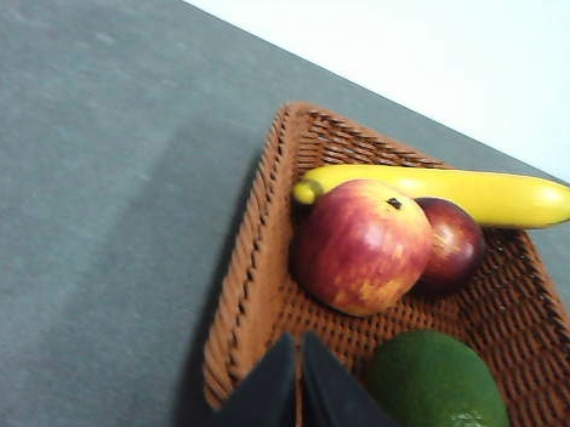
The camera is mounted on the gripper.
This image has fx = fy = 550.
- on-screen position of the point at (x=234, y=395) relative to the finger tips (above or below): below
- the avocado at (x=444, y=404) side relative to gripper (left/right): right
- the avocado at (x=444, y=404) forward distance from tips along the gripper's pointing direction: 8 cm
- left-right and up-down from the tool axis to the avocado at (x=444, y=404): 6 cm right and 8 cm down
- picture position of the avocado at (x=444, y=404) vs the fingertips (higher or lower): lower
